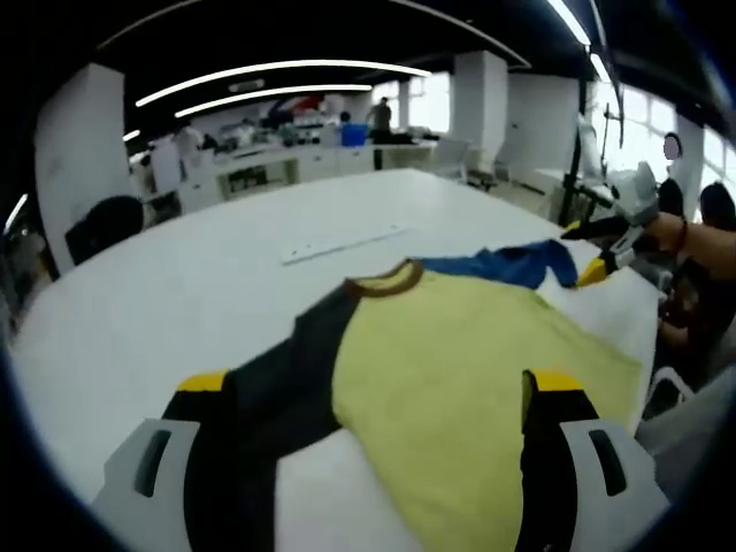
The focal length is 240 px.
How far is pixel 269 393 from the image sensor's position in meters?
0.209

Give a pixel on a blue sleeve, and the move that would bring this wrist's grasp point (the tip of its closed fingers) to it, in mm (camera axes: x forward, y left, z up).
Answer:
[512, 265], offset (279, -252, 59)

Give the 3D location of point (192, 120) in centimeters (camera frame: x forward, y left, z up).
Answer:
(390.2, 461.2, 374.3)

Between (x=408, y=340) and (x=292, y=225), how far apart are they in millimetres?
431

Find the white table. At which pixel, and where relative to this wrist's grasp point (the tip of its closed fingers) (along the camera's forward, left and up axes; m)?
[207, 288], offset (0.241, 0.305, 0.018)

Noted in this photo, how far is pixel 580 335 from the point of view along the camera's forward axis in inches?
10.09

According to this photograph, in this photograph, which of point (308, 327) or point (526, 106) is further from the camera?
point (526, 106)

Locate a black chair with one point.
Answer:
(104, 224)

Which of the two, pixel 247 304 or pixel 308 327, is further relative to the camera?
pixel 247 304

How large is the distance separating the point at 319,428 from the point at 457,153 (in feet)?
9.039

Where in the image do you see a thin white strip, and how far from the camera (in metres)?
[339, 244], 0.485 metres

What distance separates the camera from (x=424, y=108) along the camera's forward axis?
4.763 meters

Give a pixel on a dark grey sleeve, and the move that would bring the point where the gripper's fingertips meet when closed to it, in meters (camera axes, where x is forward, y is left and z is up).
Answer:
[288, 380], offset (0.103, 0.091, -0.065)

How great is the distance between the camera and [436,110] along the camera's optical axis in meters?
4.541

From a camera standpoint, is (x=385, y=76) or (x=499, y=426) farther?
(x=385, y=76)

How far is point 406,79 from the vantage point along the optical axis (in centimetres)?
475.5

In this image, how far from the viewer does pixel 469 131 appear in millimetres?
3752

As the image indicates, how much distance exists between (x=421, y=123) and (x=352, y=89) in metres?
2.196

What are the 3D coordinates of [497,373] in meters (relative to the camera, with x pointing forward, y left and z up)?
(0.230, -0.133, -0.114)

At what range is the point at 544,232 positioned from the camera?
0.552 meters

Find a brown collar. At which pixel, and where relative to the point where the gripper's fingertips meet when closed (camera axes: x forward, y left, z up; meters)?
(385, 280), offset (0.255, -0.016, 0.035)

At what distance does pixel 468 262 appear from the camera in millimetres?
419

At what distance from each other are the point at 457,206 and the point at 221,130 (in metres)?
6.349
